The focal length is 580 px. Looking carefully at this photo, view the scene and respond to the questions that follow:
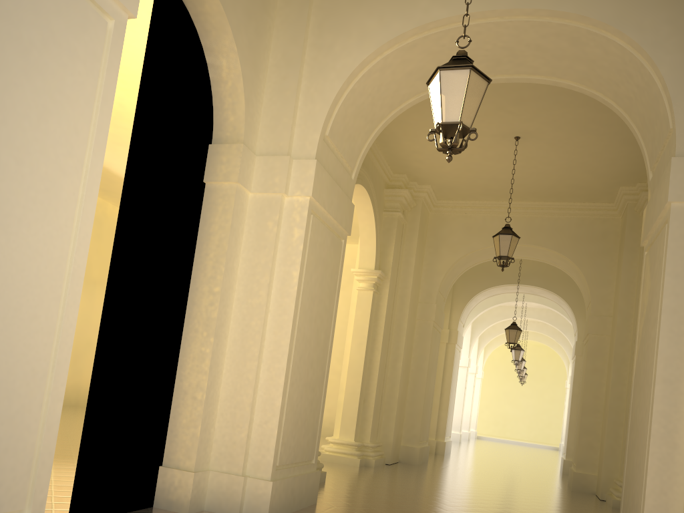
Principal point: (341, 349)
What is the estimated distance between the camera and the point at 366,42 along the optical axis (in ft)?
21.5

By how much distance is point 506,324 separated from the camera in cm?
3096

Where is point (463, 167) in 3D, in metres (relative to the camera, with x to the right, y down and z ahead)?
(2.60, -3.89, 12.53)

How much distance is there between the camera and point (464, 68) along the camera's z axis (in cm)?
431

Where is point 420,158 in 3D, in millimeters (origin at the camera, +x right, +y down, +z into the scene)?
(1657, -4035, 12346)

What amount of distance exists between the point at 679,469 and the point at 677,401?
23.1 inches

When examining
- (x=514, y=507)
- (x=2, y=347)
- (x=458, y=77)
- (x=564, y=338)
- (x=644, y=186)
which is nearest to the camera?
(x=2, y=347)

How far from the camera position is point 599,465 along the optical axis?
503 inches

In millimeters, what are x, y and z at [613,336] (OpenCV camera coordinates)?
(5880, -278, 12668)

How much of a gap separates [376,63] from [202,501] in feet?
17.3

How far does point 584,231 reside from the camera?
45.0ft

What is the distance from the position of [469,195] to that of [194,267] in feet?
30.8

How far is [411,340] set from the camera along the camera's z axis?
1434 centimetres

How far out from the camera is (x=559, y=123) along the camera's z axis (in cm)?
1017

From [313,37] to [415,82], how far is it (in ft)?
4.60

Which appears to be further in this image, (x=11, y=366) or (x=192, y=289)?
(x=192, y=289)

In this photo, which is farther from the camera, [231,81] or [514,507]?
[514,507]

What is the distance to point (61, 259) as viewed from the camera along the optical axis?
130 inches

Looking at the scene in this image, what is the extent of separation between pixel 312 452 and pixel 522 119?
6957mm

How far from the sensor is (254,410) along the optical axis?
21.1 ft

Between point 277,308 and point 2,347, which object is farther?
point 277,308

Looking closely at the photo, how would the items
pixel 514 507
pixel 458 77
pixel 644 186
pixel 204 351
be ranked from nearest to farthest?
pixel 458 77, pixel 204 351, pixel 514 507, pixel 644 186

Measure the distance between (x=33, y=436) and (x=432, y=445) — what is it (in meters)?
16.2
